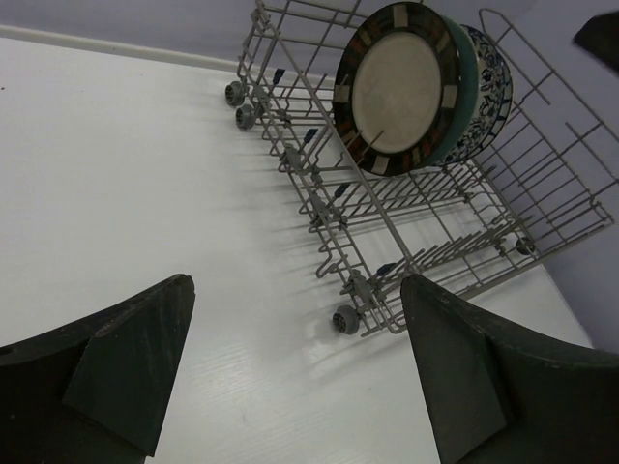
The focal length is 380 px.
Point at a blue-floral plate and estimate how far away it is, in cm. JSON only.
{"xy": [495, 83], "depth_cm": 55.4}
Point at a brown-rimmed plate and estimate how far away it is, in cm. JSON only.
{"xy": [396, 87], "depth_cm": 51.9}
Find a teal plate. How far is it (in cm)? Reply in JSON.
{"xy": [469, 111], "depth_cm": 48.2}
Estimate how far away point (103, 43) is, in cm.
53.1
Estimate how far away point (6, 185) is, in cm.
37.1
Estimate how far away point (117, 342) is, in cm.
9.2
